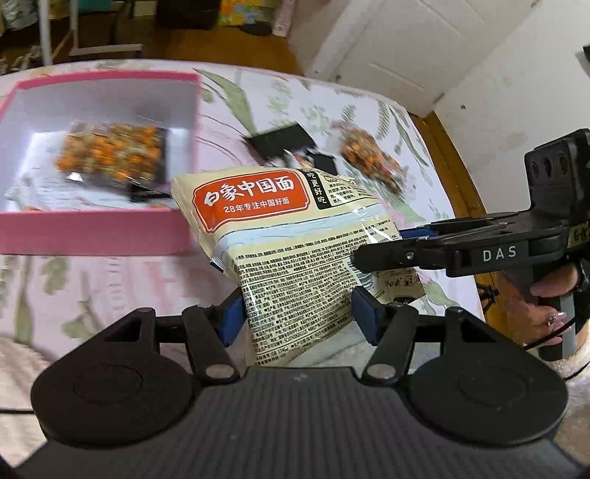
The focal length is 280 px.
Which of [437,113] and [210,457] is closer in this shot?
[210,457]

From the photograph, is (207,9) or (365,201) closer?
(365,201)

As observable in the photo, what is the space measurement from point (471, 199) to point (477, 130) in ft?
1.481

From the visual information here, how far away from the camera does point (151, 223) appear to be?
0.220 metres

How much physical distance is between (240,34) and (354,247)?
1676 mm

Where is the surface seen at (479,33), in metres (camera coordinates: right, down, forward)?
(1.071, -1.149, 1.039)

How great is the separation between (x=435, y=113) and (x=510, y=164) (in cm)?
68.8

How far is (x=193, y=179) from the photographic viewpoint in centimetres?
16.8

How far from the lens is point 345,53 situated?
1224 millimetres

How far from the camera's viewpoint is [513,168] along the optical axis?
121.1 centimetres

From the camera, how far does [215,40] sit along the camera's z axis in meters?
1.207

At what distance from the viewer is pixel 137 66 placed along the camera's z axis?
396 mm

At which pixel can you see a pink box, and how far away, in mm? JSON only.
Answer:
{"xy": [92, 232], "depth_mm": 209}

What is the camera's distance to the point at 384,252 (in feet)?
0.542

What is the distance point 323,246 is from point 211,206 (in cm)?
7.3

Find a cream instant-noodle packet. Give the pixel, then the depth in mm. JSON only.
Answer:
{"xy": [280, 236], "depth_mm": 161}

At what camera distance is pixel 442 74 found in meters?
1.382

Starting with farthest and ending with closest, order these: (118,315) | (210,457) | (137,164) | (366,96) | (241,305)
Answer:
(366,96)
(137,164)
(118,315)
(241,305)
(210,457)

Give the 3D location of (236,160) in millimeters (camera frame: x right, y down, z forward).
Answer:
(-91, -99, 392)
